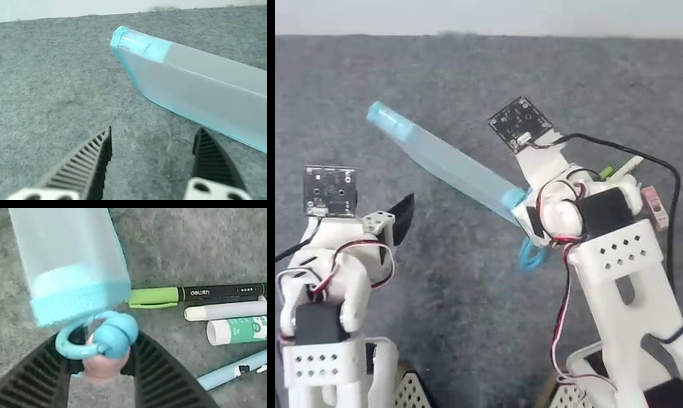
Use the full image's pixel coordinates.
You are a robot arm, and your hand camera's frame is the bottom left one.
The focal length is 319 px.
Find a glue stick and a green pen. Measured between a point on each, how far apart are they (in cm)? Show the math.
Glue stick: pixel (260, 328), depth ≈ 25.4 cm
Green pen: pixel (210, 292), depth ≈ 25.5 cm
Gap in the image plane ≈ 4.8 cm
Depth gap = 25.5 - 25.4 = 0.1 cm
Straight-line distance = √(gap in the image plane² + depth gap²) = √(4.8² + 0.1²) = 4.8 cm
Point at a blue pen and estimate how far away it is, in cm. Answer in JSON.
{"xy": [248, 361], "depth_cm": 26.0}
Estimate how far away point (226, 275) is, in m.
0.263
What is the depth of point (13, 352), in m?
0.243
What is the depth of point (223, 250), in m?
0.263
